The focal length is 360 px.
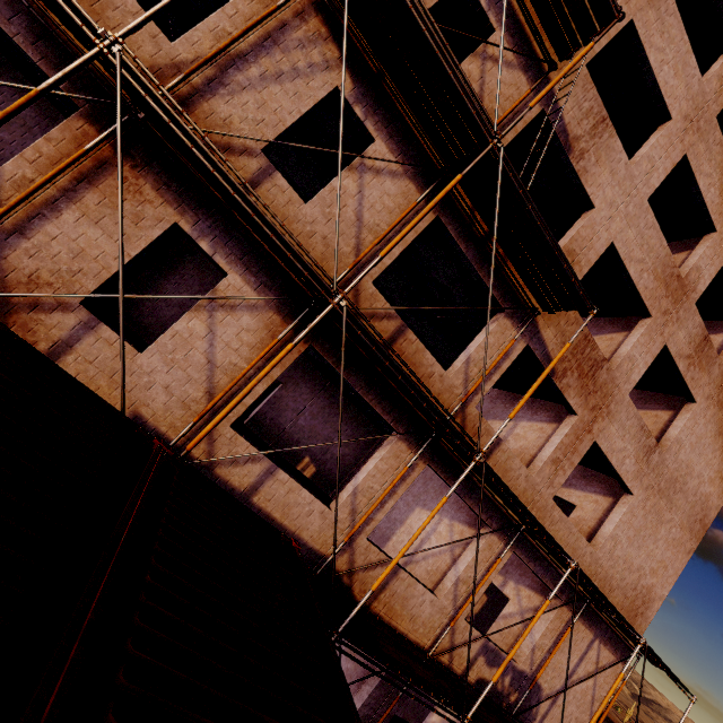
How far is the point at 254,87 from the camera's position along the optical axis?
637 cm

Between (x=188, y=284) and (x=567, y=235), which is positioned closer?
(x=567, y=235)

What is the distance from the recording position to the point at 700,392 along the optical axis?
12.3 m

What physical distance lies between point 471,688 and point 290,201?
13.0m

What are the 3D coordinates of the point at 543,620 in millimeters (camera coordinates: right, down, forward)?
(5445, 7738, 10789)

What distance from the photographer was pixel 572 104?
354 inches

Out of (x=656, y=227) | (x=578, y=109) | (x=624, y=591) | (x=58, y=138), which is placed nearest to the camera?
(x=58, y=138)

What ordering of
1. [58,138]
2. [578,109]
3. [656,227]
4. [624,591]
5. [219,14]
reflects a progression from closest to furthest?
[58,138] < [219,14] < [578,109] < [656,227] < [624,591]

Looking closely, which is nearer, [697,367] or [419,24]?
[419,24]

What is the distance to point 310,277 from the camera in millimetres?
5320

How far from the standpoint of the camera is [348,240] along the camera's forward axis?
7.27m

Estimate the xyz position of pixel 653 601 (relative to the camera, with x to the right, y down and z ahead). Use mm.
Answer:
(10142, 8337, 12555)

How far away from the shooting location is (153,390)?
6277 mm

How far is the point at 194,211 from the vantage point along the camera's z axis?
6.23m

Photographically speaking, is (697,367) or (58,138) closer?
(58,138)

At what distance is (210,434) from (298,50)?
720 centimetres

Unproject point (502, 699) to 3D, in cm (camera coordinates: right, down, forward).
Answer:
(400, 962, 1028)

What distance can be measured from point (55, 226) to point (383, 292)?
10.8 m

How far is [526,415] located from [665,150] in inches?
341

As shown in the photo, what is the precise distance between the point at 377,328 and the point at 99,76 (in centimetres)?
611

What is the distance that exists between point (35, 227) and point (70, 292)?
1019mm

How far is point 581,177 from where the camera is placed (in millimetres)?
9352

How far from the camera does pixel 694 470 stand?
1264 cm
